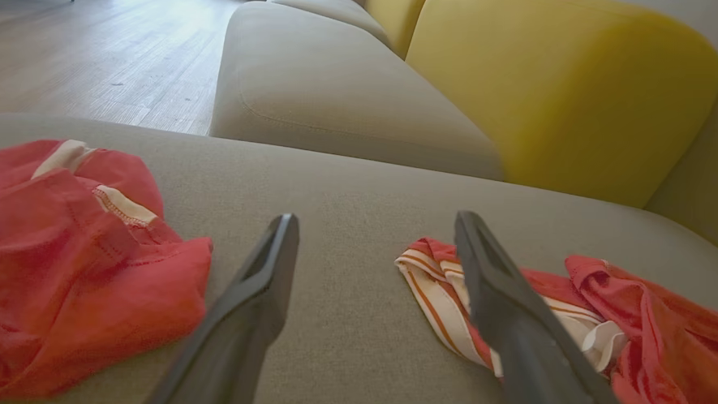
- Determine the distance from pixel (648, 393) to pixel (478, 374). (in centimetres) No need to be exact. Return JSON.
- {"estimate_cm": 10}
- From the camera's viewpoint, is pixel (40, 318) closer in than pixel (478, 374)? Return JSON.
- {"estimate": true}
- How much is the distance from pixel (376, 397) to pixel (40, 318), in centimetres? No need to be exact. Return JSON.
- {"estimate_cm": 18}
- In terms of depth, which comes first from the camera: pixel (579, 80) or pixel (648, 393)? Return JSON.
- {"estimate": "pixel (648, 393)"}
- What is the direct line distance between pixel (579, 80) and pixel (306, 209), in centimetres? No need to be exact. Return JSON.
- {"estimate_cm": 64}
